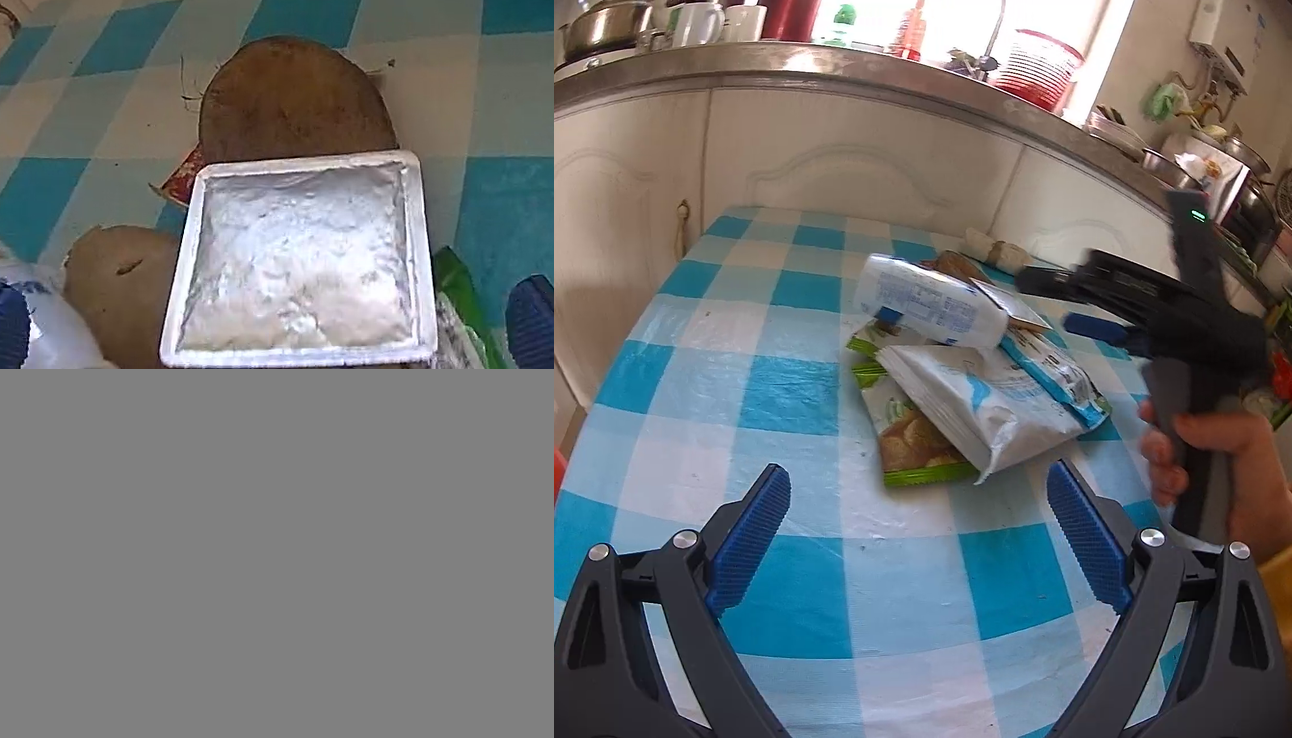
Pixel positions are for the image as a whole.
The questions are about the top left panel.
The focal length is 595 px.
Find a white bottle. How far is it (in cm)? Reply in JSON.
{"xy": [52, 357], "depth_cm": 12.8}
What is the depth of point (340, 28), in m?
0.253
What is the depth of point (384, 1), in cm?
25.2
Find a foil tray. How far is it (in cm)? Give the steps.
Position in the image: (304, 264)
Edge pixels: (176, 266), (430, 255)
Apparent span = sqrt((430 - 176)^2 + (266 - 255)^2) = 254 px
Physical span ≈ 6.3 cm
Distance from the camera = focal length * physical span / apparent span = 595 * 6.3 / 254 = 14.8 cm
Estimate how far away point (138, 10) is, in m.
0.346
